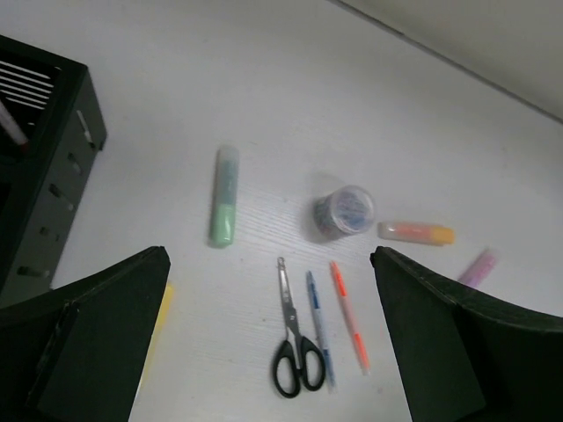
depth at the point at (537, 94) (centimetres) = 64.9
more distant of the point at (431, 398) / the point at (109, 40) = point at (109, 40)
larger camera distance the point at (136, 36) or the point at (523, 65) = point at (523, 65)
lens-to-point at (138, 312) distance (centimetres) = 12.0
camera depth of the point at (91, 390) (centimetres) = 9.2
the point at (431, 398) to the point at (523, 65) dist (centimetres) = 70.2
